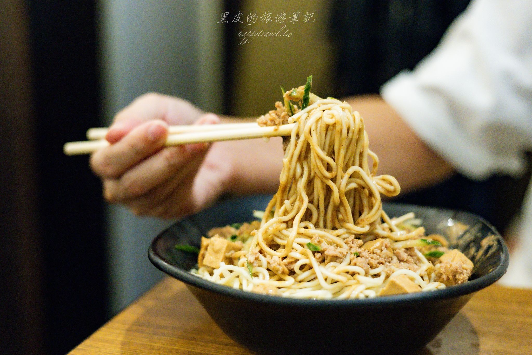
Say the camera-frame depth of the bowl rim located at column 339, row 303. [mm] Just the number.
304
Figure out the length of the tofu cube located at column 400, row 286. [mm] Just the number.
23
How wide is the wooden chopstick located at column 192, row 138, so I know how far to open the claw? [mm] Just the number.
7
